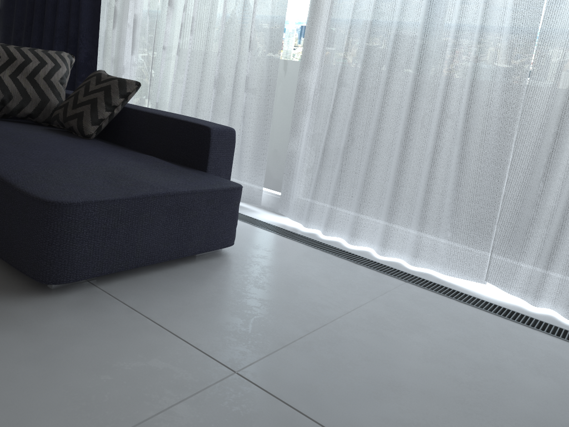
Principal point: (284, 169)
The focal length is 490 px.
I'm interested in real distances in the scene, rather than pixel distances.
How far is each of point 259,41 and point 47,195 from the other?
168cm

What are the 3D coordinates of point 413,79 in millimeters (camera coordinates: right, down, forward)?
(576, -402, 2197)

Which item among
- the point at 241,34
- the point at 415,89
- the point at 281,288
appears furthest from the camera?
the point at 241,34

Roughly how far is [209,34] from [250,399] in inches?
94.3

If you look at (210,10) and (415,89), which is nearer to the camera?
(415,89)

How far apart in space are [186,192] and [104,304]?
0.49 metres

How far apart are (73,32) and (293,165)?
2.34 m

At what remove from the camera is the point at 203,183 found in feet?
6.29

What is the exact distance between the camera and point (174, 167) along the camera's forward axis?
6.80 feet

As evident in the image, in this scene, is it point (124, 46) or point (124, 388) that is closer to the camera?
point (124, 388)

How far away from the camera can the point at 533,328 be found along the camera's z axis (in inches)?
69.5

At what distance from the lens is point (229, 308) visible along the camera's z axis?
155 centimetres

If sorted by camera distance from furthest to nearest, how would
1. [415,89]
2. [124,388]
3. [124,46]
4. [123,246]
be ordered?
[124,46] > [415,89] > [123,246] > [124,388]

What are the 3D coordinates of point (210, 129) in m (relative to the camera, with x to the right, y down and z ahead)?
(-0.33, -0.18, 2.17)

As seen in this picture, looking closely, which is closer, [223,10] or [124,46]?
[223,10]

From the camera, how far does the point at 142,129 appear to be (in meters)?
2.45

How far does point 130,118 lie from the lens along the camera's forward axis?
2507 mm

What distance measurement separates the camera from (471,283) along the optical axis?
2.16 meters

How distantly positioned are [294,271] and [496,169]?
0.93 m

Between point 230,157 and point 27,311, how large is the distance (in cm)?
114

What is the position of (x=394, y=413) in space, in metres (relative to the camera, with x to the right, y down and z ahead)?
(0.26, 0.57, 1.14)

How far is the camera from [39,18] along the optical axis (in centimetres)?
411

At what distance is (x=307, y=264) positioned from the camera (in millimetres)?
2070
